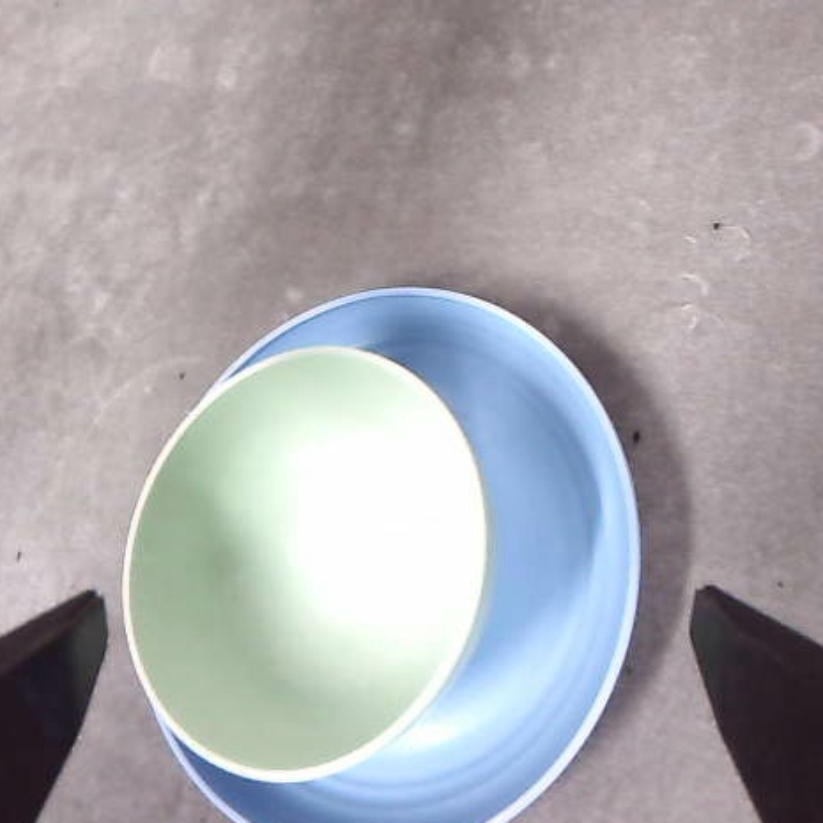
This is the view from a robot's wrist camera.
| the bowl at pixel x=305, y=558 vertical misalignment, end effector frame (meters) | 0.077 down |
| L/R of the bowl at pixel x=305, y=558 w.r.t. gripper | left |
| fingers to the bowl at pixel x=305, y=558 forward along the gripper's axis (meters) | 0.145 |
